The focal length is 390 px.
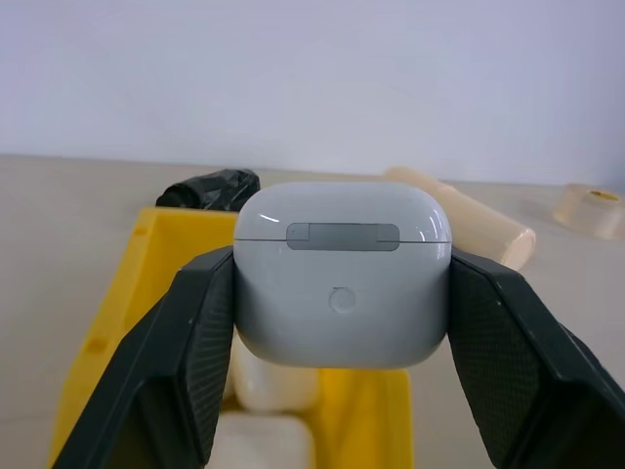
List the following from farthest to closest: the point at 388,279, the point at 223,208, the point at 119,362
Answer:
1. the point at 223,208
2. the point at 388,279
3. the point at 119,362

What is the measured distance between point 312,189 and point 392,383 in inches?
4.47

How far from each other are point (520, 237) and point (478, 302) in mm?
366

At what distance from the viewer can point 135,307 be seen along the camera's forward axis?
176 millimetres

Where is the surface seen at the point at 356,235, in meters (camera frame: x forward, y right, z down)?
(0.086, 0.010, 0.000)

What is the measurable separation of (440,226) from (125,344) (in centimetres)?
6.7

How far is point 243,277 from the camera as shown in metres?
0.09

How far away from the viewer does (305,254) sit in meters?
0.09

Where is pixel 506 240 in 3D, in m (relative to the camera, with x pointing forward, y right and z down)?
(0.391, 0.198, 0.004)

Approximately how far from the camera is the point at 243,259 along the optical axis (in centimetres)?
8.9

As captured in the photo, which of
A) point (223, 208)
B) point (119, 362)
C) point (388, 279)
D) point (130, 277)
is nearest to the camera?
point (119, 362)

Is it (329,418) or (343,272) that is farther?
(329,418)

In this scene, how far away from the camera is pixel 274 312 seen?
0.289ft

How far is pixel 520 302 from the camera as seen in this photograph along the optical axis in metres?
0.07

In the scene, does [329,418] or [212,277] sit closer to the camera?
[212,277]

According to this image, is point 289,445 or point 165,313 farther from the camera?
point 289,445

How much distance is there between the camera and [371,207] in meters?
0.09

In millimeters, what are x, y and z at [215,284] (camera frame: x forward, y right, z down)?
(78, -20, 10)

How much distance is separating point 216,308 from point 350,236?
0.106 feet

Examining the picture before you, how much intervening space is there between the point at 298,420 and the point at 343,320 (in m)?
0.14

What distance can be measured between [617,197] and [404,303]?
2.183ft

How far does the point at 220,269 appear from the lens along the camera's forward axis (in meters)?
0.08

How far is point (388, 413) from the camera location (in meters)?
0.16
